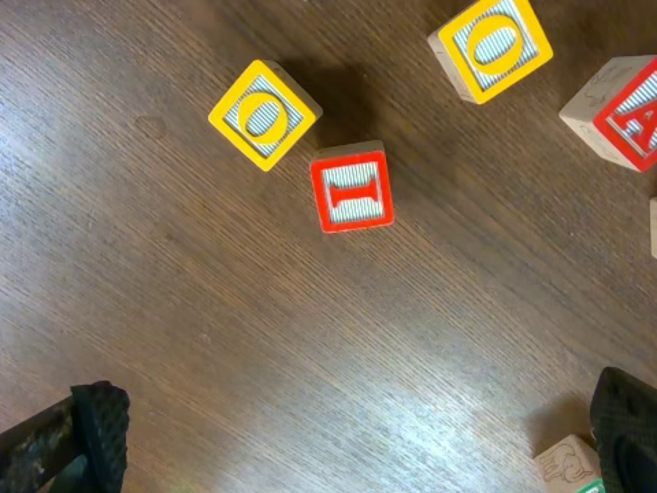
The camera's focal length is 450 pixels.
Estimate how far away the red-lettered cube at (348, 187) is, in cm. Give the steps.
Physical span ≈ 2.9 cm
Endpoints: (315, 192), (388, 182)
Span in the image = √((388 − 315)² + (192 − 182)²) = 74 px
Depth = focal length × physical span ÷ span in the image = 450 × 2.9 ÷ 74 = 17.6 cm
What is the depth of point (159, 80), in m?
0.192
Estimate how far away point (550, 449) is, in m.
0.255
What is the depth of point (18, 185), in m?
0.213
